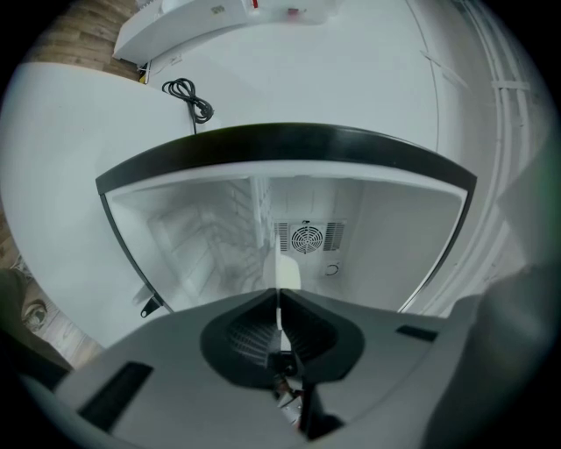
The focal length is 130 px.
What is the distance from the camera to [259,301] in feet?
0.28

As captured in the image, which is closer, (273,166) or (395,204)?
(273,166)

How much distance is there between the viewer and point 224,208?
0.30 meters

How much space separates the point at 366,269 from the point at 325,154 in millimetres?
308

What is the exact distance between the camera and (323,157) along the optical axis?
0.222ft

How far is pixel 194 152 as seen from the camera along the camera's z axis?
0.07 m

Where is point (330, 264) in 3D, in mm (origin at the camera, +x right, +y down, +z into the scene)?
(153, 123, 377)

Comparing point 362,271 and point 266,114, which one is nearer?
point 362,271

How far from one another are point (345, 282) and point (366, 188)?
278 millimetres

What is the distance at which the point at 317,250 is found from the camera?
0.35 metres

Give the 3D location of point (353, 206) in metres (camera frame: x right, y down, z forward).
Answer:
(0.178, -0.042, 0.293)

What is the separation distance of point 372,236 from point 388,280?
0.10 metres

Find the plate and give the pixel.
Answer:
[287,272]

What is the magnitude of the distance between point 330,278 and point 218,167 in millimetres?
443

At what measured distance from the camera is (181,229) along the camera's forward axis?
0.704ft

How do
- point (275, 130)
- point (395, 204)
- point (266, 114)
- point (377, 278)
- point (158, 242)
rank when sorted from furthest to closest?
point (266, 114)
point (377, 278)
point (395, 204)
point (158, 242)
point (275, 130)

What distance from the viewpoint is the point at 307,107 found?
1.130 feet

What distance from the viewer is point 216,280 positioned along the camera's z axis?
1.109ft
